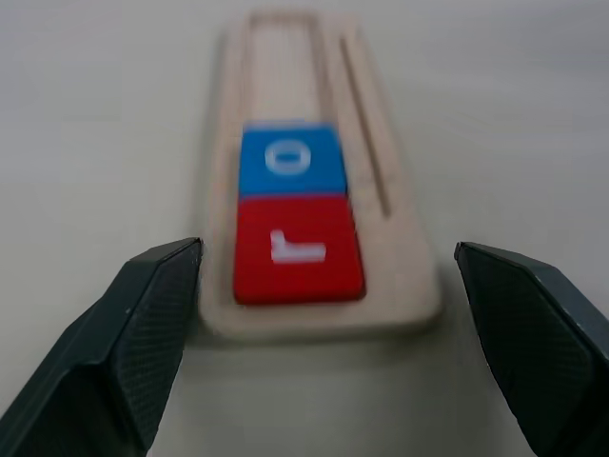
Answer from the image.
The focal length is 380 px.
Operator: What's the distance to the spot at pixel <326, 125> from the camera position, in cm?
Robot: 12.5 cm from the camera.
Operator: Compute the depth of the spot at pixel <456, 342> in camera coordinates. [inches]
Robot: Roughly 3.7 in from the viewpoint.
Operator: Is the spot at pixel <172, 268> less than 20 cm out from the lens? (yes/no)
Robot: Yes
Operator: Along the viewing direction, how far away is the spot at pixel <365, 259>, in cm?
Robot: Maybe 9.6 cm.
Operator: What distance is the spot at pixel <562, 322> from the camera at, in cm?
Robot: Looks like 6.2 cm.
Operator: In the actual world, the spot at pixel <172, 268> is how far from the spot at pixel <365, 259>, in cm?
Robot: They're about 4.7 cm apart.
